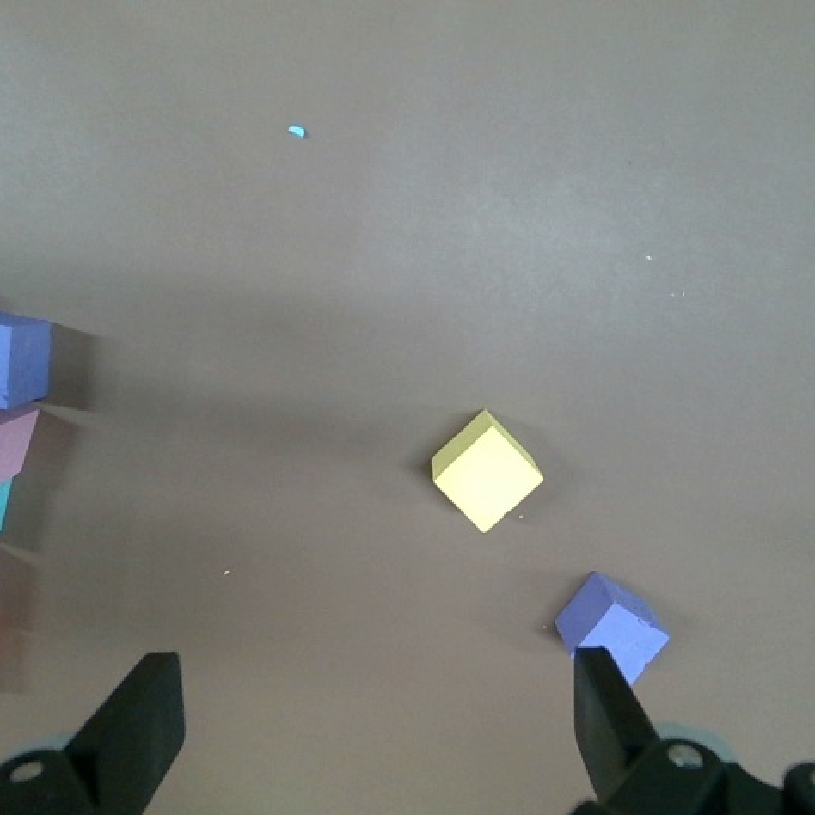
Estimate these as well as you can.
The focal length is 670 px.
Is the yellow block seen at (485, 473) still farther away than 75 cm along the line the tool tip is pointing? Return a boolean. false
How far are you from the blue foam cube seen at (604, 614)? Measure from the fingertips. Answer in cm. 40.9 cm
What's the left-right separation from the fingertips to the yellow block seen at (485, 473)? Answer in cm. right by 6.1 cm
